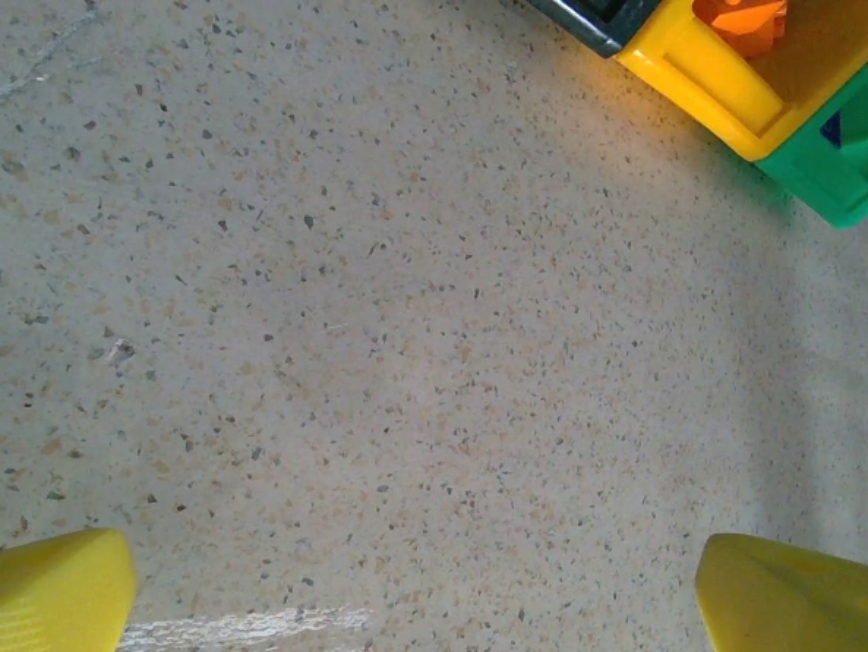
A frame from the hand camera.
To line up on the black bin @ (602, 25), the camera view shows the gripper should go up.
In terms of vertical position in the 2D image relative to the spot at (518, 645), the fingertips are further up.
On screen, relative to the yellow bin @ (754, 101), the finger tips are lower.
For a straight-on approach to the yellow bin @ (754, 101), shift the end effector 15.8 cm right and 5.7 cm up.
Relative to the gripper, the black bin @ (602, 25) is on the right.
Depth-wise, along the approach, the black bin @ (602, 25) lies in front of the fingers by 17.9 cm.
